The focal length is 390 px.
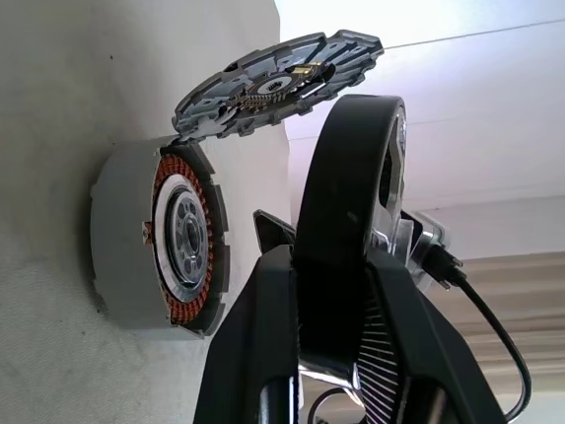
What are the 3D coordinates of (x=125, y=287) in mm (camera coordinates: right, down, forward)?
(-58, 28, 142)

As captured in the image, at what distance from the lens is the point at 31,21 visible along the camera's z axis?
13.1 centimetres

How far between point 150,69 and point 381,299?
200 mm

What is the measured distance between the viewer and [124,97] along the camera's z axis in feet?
0.622

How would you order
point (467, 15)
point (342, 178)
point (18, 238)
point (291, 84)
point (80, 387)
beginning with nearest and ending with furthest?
point (342, 178)
point (18, 238)
point (80, 387)
point (291, 84)
point (467, 15)

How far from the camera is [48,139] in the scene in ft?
0.443

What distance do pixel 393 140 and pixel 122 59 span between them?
146 mm

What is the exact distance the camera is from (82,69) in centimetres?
15.7

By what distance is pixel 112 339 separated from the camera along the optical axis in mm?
164

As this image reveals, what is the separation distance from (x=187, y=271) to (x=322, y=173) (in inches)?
4.46

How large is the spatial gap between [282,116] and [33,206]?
123 mm

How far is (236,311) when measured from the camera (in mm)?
70

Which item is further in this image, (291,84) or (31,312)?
(291,84)

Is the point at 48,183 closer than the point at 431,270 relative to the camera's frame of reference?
Yes

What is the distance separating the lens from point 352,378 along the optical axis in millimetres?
83

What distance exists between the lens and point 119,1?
192 mm

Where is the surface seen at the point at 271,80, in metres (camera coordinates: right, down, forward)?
(-0.004, -0.052, 0.154)

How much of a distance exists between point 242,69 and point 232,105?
0.035 m

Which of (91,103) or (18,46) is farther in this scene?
(91,103)

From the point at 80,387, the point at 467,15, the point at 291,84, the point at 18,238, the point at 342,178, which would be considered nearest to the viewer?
the point at 342,178

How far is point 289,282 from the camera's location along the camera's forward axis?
74 millimetres

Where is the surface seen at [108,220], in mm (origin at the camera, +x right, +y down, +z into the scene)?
(-63, 3, 140)
